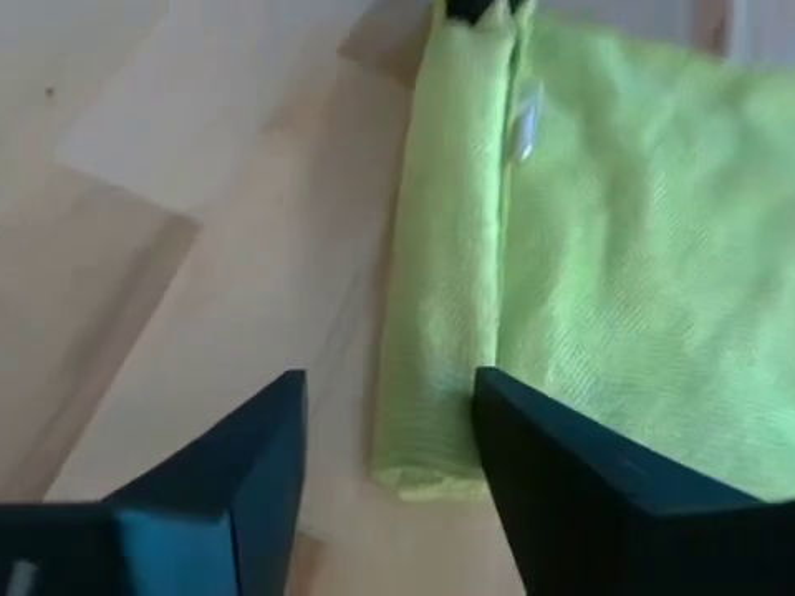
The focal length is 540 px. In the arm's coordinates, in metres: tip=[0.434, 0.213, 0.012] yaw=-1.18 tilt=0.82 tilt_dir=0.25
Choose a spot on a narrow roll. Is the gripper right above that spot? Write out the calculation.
Narrow roll: pixel (444, 283)
Going straight down, the gripper lands at: (391, 392)
Offset right in the image: about 0.010 m
Offset up in the image: about 0.022 m
Image right, in the arm's axes = (cos(yaw), sin(yaw)) = (cos(-1.18), sin(-1.18)) = (0.381, -0.925)
Image up, in the arm's axes = (-sin(yaw), cos(yaw)) = (0.925, 0.381)
Move = offset right * image right + offset up * image up = 0.010 * (0.381, -0.925) + 0.022 * (0.925, 0.381) = (0.024, -0.001) m
Target = tip + move = (0.434, 0.213) + (0.024, -0.001) = (0.458, 0.212) m
Distance to move = sqrt(0.024^2 + (-0.001)^2) = 0.024 m
Lined up (within 0.02 m)? 0.024 >= 0.02, so no
